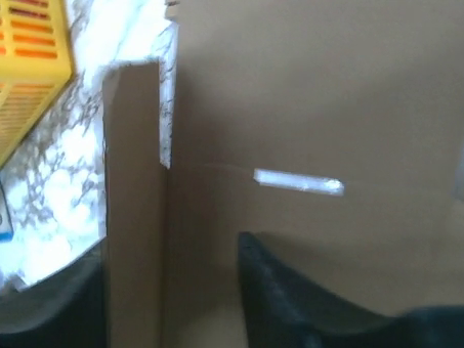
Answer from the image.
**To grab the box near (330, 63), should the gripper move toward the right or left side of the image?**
right

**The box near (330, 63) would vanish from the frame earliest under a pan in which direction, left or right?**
left

